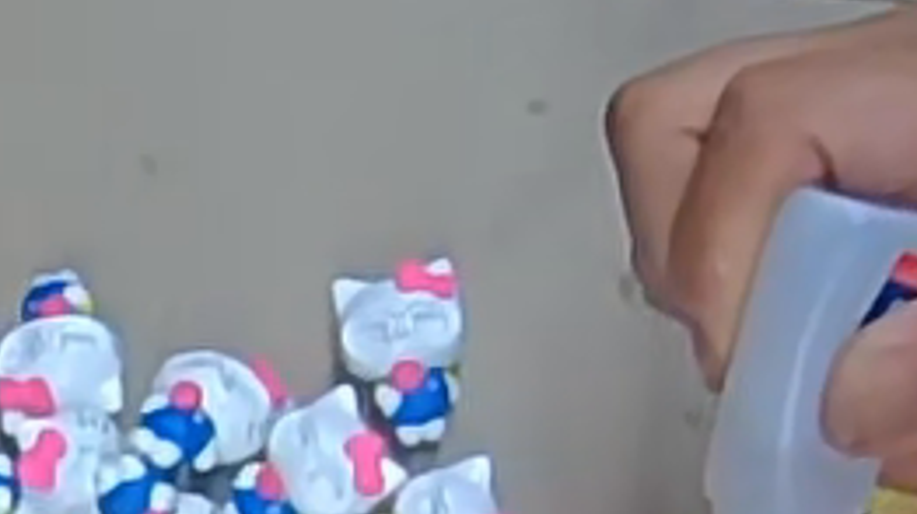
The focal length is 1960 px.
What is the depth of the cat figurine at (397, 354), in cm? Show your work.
Edge pixels: (410, 259), (410, 449)
Real size ~ 3.8 cm
Apparent size = 449 - 259 = 190 px
Distance from the camera = focal length * real size / apparent size = 1960 * 3.8 / 190 = 39.2 cm
